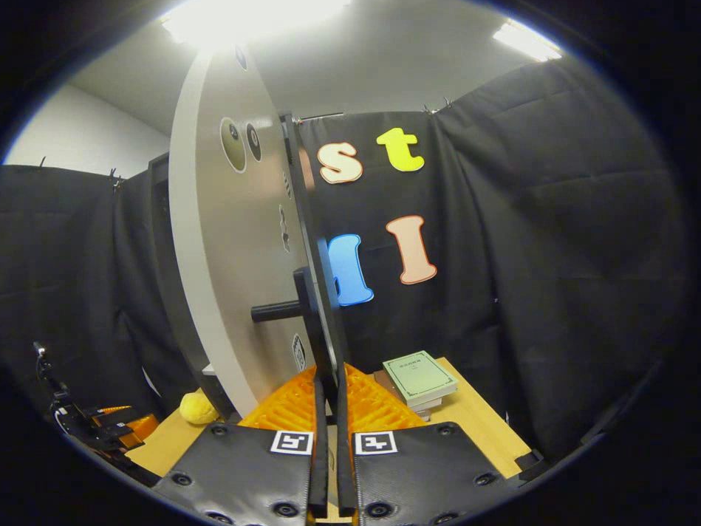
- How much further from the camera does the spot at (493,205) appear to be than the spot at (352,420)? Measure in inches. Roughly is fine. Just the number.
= 29
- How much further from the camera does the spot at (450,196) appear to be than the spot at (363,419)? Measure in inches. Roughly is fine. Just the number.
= 34
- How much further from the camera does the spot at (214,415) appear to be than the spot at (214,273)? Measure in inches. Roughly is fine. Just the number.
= 13
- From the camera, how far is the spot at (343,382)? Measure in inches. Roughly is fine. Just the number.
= 4
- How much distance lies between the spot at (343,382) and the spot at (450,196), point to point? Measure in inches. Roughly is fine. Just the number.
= 40
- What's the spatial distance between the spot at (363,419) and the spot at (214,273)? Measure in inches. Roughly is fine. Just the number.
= 4
